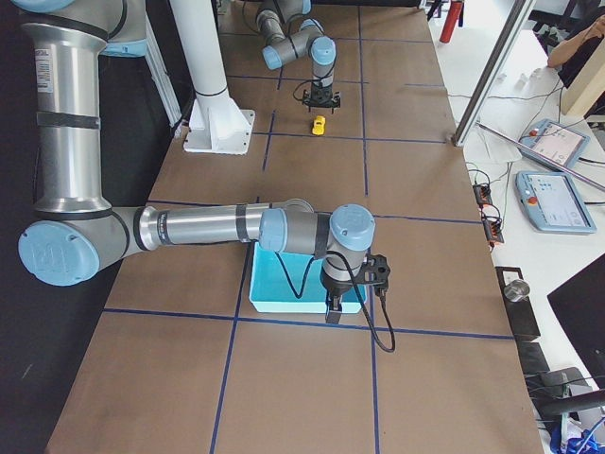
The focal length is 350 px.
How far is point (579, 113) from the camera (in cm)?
171.1
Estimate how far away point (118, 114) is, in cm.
120.3
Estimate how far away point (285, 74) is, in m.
1.725
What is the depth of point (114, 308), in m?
1.040
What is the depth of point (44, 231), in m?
0.553
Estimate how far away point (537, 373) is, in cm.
102.8
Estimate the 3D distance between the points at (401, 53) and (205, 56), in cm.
115.0
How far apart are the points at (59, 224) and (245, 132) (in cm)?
99.4
